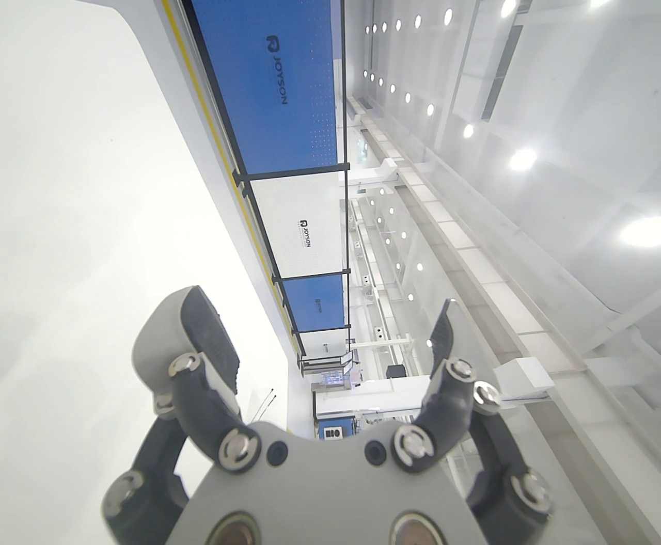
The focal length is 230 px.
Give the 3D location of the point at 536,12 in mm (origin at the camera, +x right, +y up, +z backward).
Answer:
(2391, 2952, -2573)

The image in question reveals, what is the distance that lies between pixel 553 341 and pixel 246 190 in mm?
3956

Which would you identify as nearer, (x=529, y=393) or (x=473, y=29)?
(x=529, y=393)

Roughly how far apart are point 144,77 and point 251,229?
1833 millimetres

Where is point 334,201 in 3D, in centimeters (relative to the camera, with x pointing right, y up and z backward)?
(11.3, 62.8, -191.8)

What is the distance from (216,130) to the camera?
1.526 m

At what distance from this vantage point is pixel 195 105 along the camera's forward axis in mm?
1458

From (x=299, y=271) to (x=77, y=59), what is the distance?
2191 millimetres

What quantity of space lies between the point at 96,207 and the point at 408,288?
18.679ft

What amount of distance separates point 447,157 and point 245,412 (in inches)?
204.04

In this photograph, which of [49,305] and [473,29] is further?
[473,29]

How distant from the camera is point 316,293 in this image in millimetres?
2563

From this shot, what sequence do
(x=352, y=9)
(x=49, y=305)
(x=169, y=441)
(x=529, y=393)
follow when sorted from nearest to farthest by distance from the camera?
(x=169, y=441) < (x=49, y=305) < (x=529, y=393) < (x=352, y=9)

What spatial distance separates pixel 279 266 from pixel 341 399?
2397 mm

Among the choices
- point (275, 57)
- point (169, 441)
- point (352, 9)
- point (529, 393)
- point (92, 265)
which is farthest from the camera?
point (352, 9)

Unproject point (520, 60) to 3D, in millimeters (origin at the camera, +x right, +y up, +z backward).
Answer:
(2423, 2636, -2808)

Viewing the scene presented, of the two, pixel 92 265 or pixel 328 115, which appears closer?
pixel 92 265

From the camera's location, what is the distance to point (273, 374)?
0.780m

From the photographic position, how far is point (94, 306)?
0.192m

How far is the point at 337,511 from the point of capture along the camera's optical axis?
0.049 metres

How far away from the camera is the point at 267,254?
90.65 inches

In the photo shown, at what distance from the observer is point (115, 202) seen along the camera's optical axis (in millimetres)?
213

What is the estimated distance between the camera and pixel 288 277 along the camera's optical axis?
2421 millimetres
